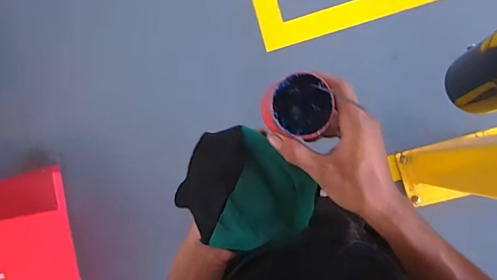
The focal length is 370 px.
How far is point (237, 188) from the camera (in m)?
0.414
